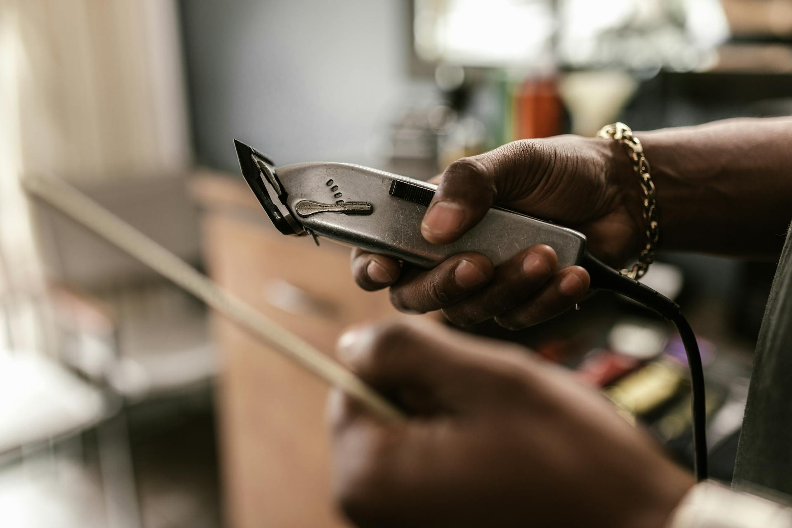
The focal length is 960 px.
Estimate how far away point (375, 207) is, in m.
0.392
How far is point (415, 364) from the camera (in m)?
0.532
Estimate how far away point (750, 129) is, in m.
0.464
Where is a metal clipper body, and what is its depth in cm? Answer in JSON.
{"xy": [386, 212], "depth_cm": 39.3}
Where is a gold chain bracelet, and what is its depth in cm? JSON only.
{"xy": [647, 189], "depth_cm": 47.2}
